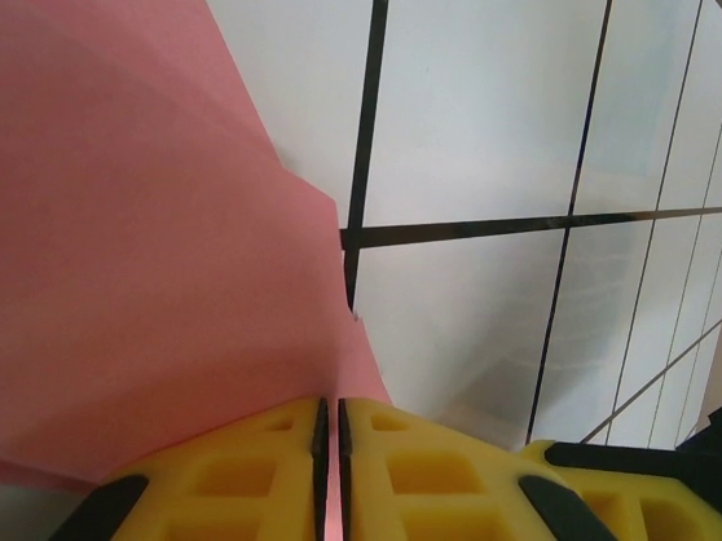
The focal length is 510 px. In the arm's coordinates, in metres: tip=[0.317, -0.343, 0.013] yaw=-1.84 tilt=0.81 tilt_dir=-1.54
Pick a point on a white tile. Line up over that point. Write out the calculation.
White tile: pixel (483, 75)
Where the gripper would land: (320, 412)
Error right in the picture ≈ 0.049 m
Error up in the picture ≈ 0.063 m
Picture right, in the arm's axes = (cos(yaw), sin(yaw)) = (cos(-1.84), sin(-1.84)) = (-0.266, -0.964)
Picture up, in the arm's axes = (-sin(yaw), cos(yaw)) = (0.964, -0.266)
Move = error right × picture right + error up × picture up = 0.049 × (-0.266, -0.964) + 0.063 × (0.964, -0.266) = (0.048, -0.064) m
Target = tip + move = (0.317, -0.343) + (0.048, -0.064) = (0.365, -0.407) m
Distance to move = √(0.048² + (-0.064)²) = 0.080 m
Already lined up (within 0.02 m)? 0.080 ≥ 0.02, so no
